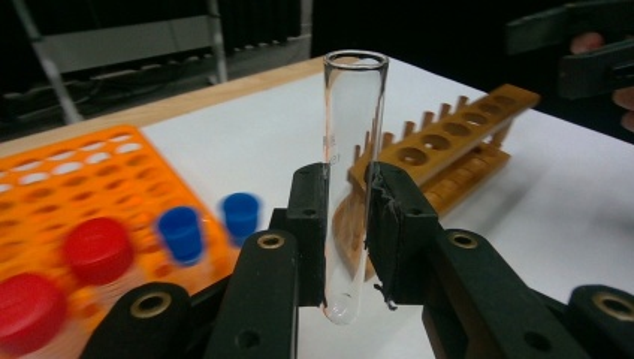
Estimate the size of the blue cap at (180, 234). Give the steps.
True size ≈ 2.2 cm
Endpoints: (175, 207), (186, 266)
Size in pixels = √((186 − 175)² + (266 − 207)²) = 60 px
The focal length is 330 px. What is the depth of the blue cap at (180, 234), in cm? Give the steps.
Depth = focal length × true size / size in pixels = 330 × 2.2 / 60 = 12.1 cm
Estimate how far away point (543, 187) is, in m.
0.343
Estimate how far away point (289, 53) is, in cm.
242.8
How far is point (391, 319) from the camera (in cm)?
22.0
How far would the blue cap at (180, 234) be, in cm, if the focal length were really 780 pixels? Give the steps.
Depth = focal length × true size / size in pixels = 780 × 2.2 / 60 = 28.6 cm
